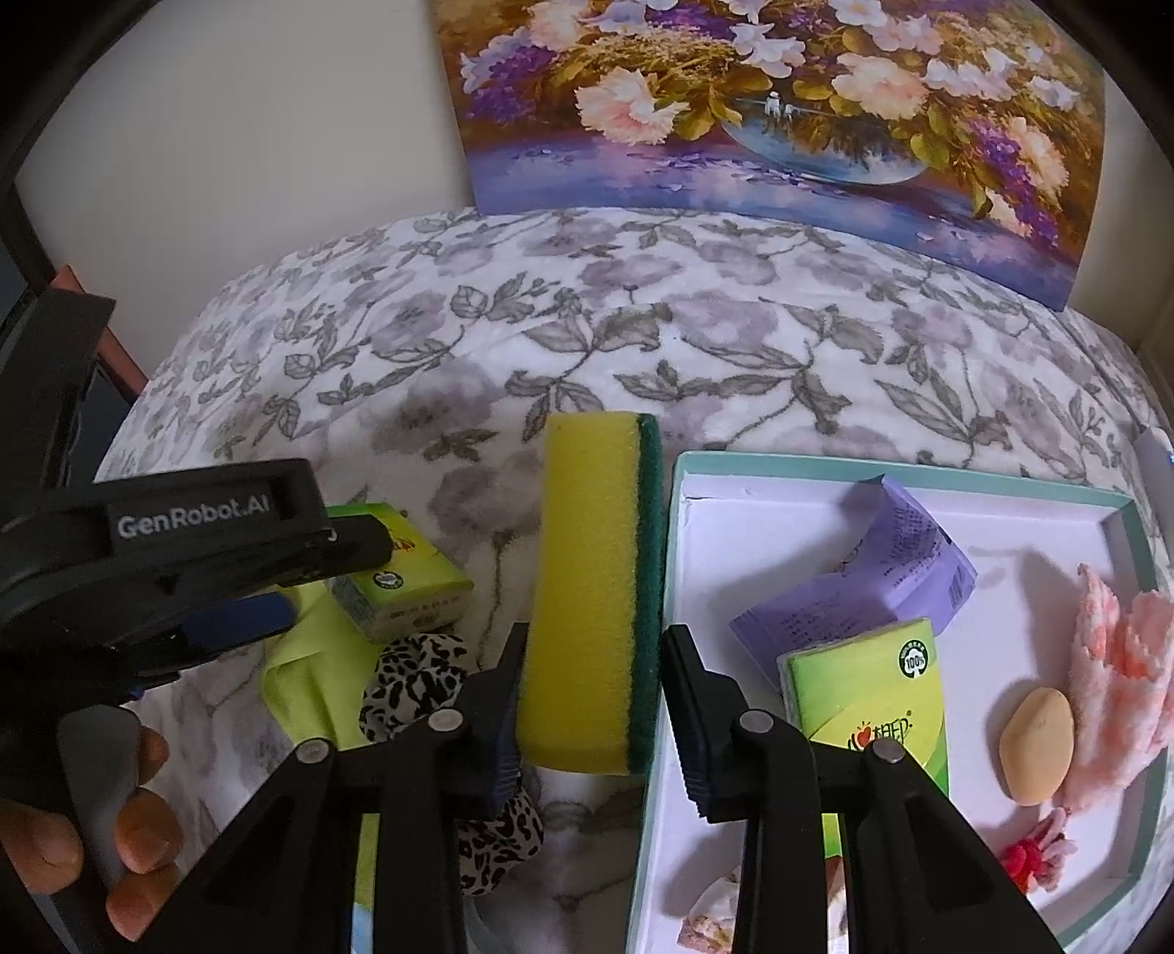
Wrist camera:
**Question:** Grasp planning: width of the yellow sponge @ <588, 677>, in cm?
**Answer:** 2.7 centimetres

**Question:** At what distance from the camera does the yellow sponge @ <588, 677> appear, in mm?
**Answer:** 86 millimetres

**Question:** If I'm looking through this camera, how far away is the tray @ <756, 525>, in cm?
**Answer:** 17.6 centimetres

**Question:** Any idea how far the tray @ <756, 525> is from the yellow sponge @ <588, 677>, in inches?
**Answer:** 4.5 inches

